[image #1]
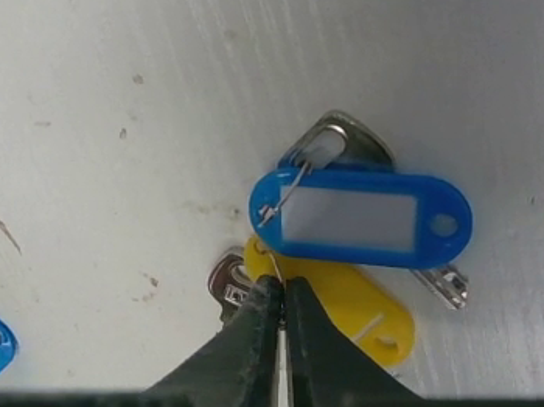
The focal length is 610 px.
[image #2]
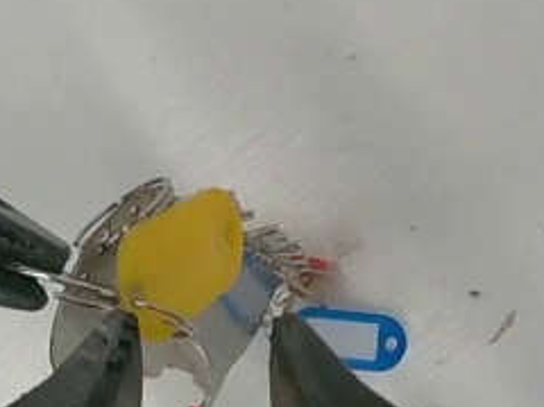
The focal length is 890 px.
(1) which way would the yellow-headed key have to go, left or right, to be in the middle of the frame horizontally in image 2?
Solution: right
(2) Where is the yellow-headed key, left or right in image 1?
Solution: right
